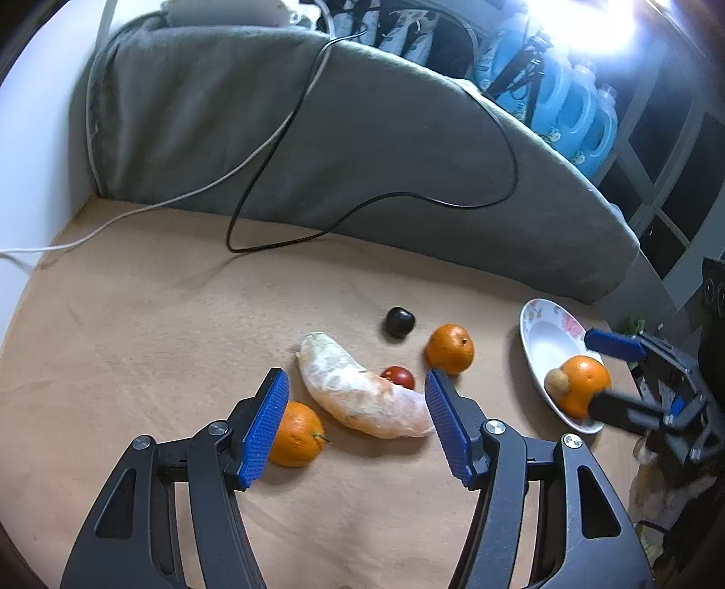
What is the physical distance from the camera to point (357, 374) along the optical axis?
0.549 ft

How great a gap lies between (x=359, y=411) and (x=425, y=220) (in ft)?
0.70

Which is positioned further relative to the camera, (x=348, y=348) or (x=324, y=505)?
(x=348, y=348)

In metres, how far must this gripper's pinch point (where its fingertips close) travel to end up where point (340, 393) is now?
0.03

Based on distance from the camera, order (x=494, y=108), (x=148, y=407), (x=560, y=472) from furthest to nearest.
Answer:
(x=494, y=108), (x=148, y=407), (x=560, y=472)

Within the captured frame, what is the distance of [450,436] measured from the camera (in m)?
0.08

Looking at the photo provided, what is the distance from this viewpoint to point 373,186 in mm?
252

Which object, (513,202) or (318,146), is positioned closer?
(318,146)

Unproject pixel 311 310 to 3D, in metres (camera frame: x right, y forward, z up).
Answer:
(-0.035, 0.215, -0.007)

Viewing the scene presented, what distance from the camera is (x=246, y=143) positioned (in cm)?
20.6

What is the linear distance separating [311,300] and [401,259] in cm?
12.2

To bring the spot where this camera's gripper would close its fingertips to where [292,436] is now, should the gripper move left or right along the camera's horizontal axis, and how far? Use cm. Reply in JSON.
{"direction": "left", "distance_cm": 3.2}

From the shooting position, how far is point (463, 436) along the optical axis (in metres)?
0.07

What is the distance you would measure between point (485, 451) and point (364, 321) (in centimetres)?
16.4

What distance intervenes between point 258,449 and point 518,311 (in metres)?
0.35

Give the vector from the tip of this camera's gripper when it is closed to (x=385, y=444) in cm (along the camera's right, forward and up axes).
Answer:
(1.8, 3.4, -5.8)

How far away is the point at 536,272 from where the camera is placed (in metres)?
0.36

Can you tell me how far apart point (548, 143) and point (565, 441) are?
0.65m

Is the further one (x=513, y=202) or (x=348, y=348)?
(x=513, y=202)

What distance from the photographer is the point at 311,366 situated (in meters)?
0.17

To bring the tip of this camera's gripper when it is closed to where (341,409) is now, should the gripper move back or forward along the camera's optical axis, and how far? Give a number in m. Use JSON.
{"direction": "forward", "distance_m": 0.022}

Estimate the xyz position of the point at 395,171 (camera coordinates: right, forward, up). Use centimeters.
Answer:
(3.6, 24.1, 12.3)

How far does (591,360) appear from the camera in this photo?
0.20 m

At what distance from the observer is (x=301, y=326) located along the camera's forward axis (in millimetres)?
202

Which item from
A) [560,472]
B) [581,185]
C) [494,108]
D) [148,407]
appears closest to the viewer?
[560,472]

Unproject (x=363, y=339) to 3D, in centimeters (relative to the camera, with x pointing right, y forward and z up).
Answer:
(0.5, 21.5, -2.9)

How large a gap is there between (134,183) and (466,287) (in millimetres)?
392
